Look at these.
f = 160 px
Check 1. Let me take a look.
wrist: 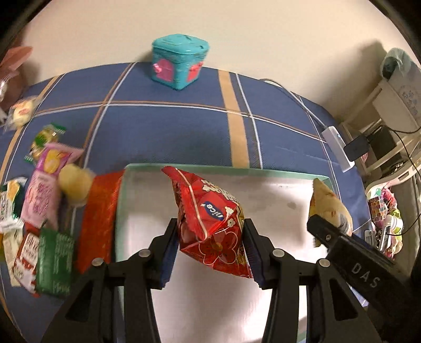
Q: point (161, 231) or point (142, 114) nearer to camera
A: Point (161, 231) and point (142, 114) differ in depth, and the closer of them is point (161, 231).
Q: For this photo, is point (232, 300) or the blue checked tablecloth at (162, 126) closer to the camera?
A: Between the blue checked tablecloth at (162, 126) and point (232, 300), the nearer to the camera turns out to be point (232, 300).
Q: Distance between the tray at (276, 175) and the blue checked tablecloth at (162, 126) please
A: The straight-line distance between the tray at (276, 175) and the blue checked tablecloth at (162, 126) is 16.3 cm.
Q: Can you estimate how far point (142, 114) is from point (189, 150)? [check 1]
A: The vector from point (189, 150) to point (142, 114) has a length of 9.2 cm.
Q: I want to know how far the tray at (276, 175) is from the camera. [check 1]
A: From the lens, the tray at (276, 175) is about 19.6 cm away.
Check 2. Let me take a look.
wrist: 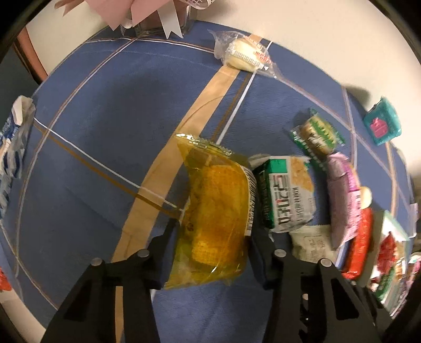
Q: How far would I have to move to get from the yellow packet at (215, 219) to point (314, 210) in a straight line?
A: The yellow packet at (215, 219) and point (314, 210) are 9.6 cm apart.
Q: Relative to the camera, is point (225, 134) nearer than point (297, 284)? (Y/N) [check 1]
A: N
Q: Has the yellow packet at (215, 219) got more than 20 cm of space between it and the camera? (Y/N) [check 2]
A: N
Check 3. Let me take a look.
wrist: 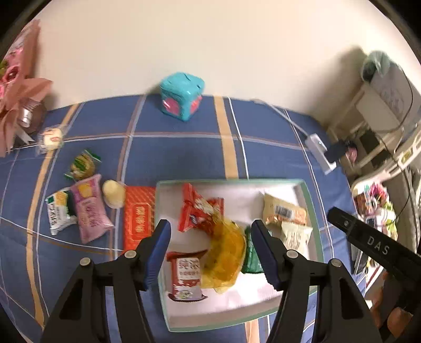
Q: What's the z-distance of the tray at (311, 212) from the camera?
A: As far as I can tell, the tray at (311, 212) is 27.9 cm from the camera.
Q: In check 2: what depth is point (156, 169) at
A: The depth of point (156, 169) is 14.1 cm.
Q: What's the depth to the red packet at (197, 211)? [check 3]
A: The red packet at (197, 211) sits 20.9 cm from the camera.
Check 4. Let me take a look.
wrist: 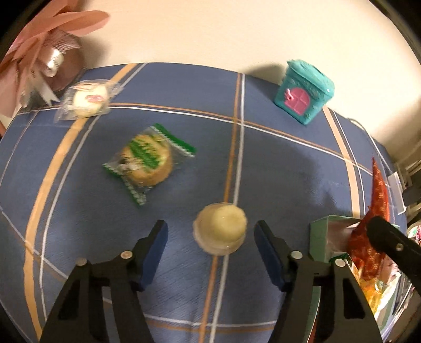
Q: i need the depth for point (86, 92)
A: The estimated depth of point (86, 92) from the camera is 14.2 cm.
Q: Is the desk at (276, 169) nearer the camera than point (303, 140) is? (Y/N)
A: Y
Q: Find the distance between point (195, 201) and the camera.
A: The camera is separated from point (195, 201) by 14.5 cm.
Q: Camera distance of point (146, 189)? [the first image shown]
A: The distance between the lens and point (146, 189) is 16.4 cm.
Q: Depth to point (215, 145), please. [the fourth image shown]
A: From where the picture was taken, point (215, 145) is about 17.2 cm away.
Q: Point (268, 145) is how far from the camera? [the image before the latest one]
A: Measured from the camera, point (268, 145) is 36.2 cm away.
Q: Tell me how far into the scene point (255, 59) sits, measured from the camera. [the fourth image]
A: Relative to the camera, point (255, 59) sits at a depth of 23.2 cm.
